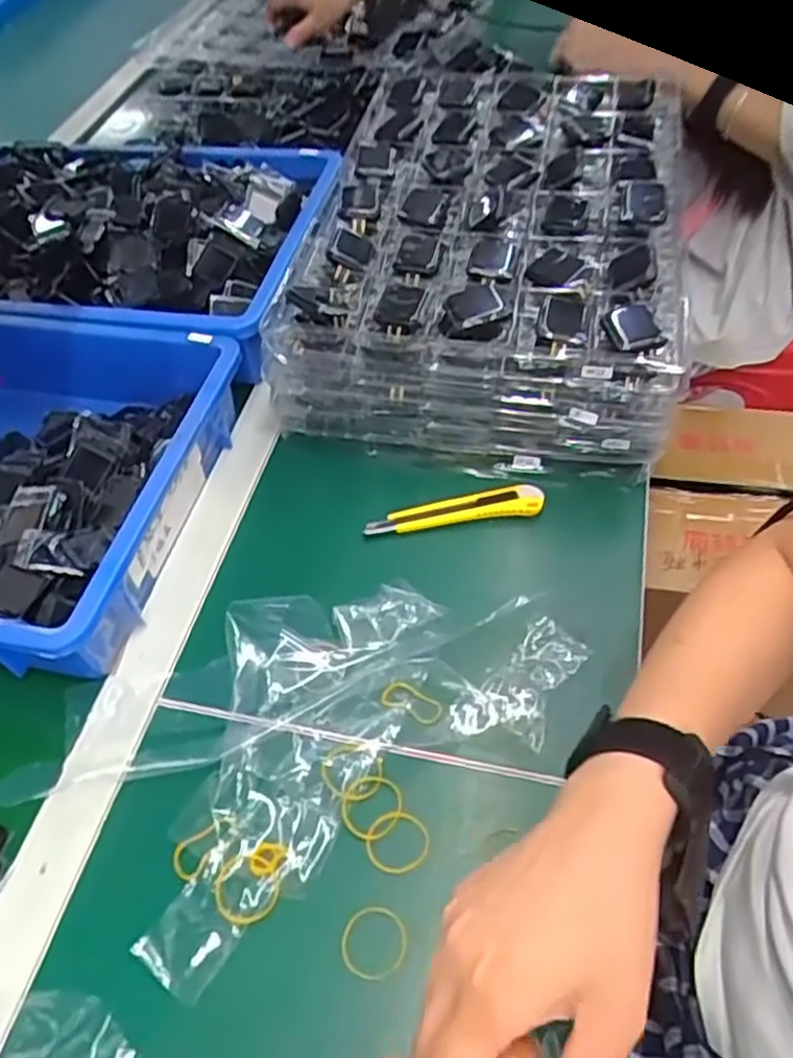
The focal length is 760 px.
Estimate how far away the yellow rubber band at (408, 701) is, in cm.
47.9
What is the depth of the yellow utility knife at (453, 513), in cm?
56.4
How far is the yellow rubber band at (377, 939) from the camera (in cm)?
40.0
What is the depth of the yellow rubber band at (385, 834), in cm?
43.1
